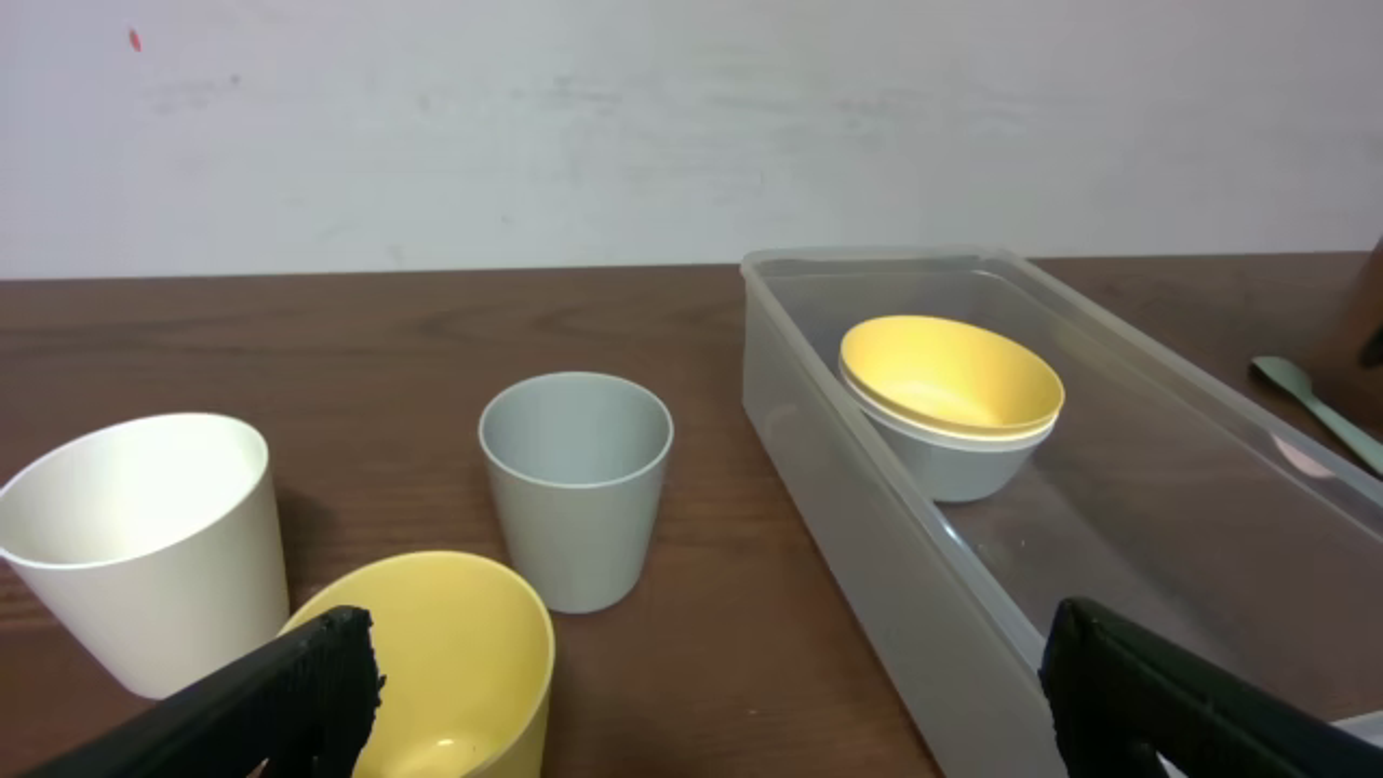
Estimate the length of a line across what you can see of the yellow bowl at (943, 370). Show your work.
Physical size ≈ 11.8 cm
Edges: (841, 350), (1061, 405)
Size in the image = √((1061 − 841)² + (405 − 350)²) = 227 px
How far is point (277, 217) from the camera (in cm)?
53.0
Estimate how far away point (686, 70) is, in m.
0.535
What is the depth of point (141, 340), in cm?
45.8
